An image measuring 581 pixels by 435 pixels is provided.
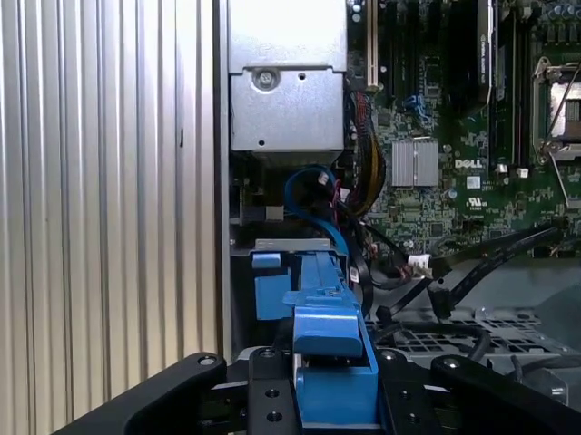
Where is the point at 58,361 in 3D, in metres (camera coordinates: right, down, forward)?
(-0.243, 0.146, 0.371)

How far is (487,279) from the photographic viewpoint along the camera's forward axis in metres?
0.361

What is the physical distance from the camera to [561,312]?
0.291 metres

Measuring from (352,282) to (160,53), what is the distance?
0.979 ft

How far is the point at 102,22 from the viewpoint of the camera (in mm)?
361

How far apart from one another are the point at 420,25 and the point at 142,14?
0.277 metres

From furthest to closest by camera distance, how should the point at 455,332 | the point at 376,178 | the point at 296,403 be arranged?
the point at 455,332
the point at 376,178
the point at 296,403

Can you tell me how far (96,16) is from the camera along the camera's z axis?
36.1 cm

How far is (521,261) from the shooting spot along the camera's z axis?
35.9 cm

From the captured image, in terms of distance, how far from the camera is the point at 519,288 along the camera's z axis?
36.1 cm

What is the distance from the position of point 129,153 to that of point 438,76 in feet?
1.029

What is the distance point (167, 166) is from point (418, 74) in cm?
26.2

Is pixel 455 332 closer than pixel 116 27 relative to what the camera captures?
Yes

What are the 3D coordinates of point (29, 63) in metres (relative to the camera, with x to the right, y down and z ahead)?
(-0.267, -0.161, 0.362)

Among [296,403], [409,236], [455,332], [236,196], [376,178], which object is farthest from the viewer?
[409,236]

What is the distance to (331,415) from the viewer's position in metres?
0.103

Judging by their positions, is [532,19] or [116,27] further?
[116,27]

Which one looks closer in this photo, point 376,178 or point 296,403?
point 296,403

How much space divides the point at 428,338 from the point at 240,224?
19.6 cm

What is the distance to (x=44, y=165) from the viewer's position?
14.37 inches

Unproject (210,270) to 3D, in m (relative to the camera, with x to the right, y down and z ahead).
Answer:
(-0.083, 0.051, 0.370)

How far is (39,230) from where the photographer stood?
0.367 metres

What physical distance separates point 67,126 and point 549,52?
480 mm
